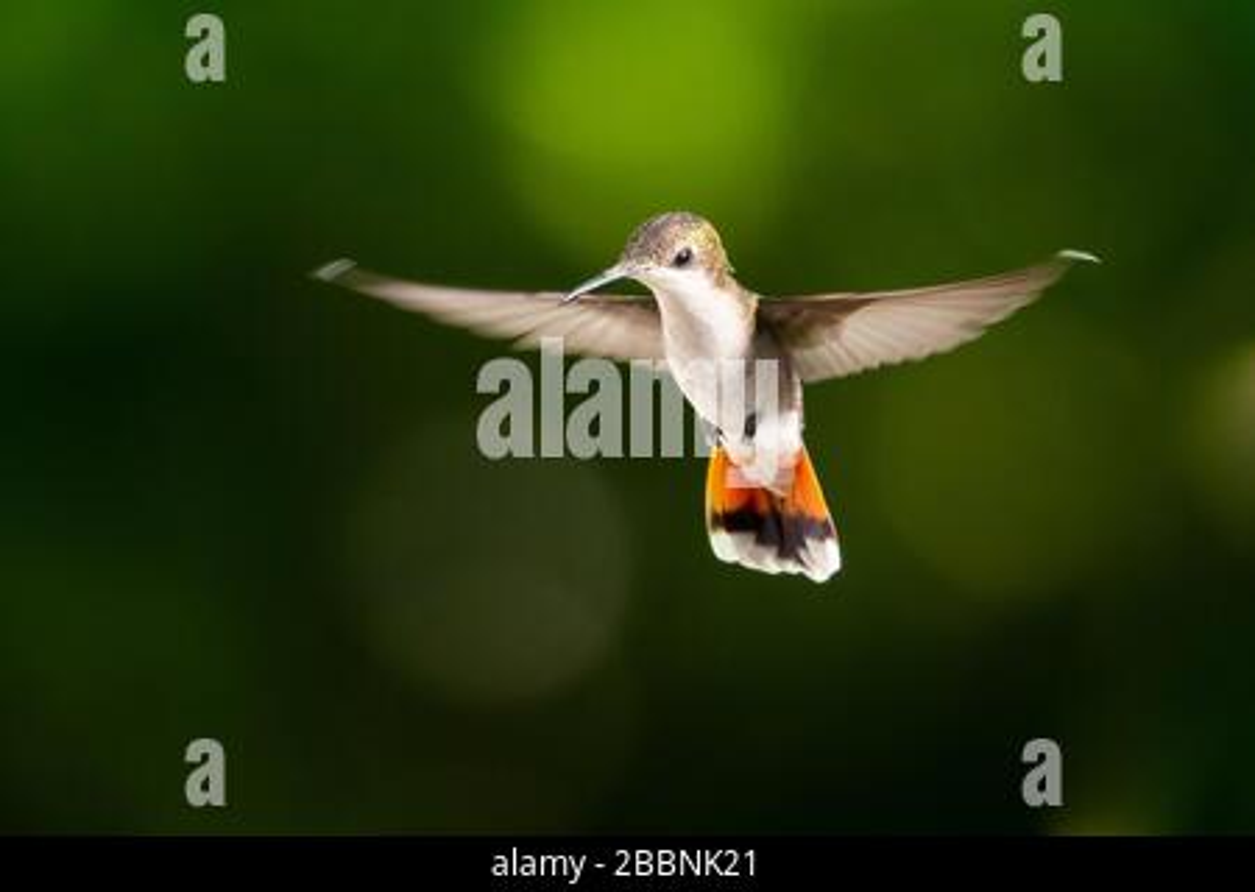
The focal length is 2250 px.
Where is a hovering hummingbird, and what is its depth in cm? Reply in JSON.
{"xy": [732, 341], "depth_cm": 31.4}
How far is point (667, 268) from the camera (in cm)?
29.0
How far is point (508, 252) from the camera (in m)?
0.427
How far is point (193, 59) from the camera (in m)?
0.428
